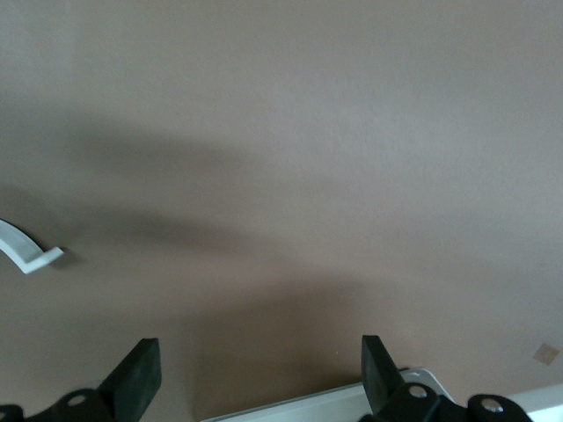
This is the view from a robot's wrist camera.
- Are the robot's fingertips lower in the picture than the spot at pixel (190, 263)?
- Yes.
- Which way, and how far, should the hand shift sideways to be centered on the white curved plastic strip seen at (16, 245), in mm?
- Maybe 230 millimeters left.
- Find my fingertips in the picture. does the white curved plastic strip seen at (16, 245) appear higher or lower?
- The white curved plastic strip seen at (16, 245) is higher in the picture.
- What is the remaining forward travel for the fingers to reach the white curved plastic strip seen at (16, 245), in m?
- 0.14 meters forward.
